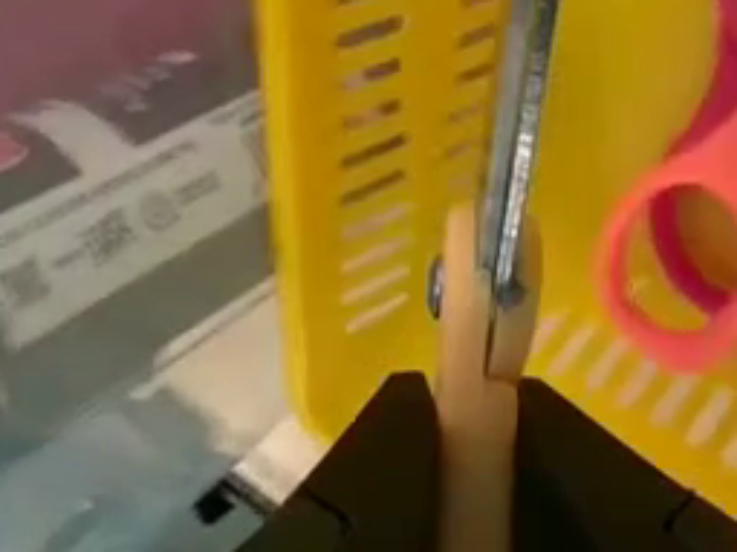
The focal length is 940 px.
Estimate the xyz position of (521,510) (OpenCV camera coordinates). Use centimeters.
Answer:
(1.4, 2.1, 8.7)

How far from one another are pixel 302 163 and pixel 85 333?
0.041m

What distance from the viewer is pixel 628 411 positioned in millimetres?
169

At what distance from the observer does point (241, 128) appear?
0.510 feet

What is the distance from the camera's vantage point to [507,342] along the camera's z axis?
92 mm

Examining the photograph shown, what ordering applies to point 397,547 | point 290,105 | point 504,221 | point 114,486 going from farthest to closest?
1. point 114,486
2. point 290,105
3. point 504,221
4. point 397,547

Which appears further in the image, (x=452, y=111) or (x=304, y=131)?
(x=452, y=111)

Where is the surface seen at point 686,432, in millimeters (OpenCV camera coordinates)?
(55, 27, 164)

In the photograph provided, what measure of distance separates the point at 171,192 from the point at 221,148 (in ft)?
0.038

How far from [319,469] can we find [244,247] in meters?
0.083

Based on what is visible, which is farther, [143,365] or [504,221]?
[143,365]

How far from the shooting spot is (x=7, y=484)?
140mm

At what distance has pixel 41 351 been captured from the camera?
136mm

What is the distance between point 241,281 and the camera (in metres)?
0.160

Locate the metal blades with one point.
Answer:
(539, 18)

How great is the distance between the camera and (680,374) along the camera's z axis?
0.170m

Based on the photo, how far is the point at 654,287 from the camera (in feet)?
0.550

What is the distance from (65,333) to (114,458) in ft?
0.090
